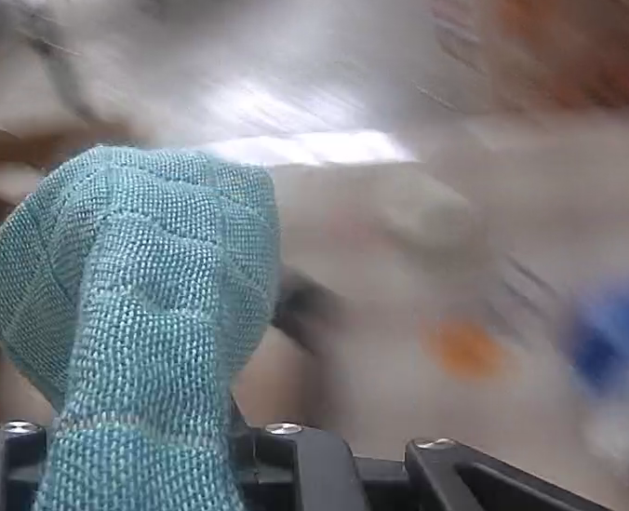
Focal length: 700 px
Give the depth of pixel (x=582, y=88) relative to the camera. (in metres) I'd say 0.712 m.
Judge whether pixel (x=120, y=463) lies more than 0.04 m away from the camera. yes
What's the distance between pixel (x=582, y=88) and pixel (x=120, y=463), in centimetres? The distance is about 73.4 cm.
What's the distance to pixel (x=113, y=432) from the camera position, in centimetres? That's 9.2 cm.
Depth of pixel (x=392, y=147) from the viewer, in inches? Approximately 20.2 in.
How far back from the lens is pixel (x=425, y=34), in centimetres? Maybe 155.7 cm.
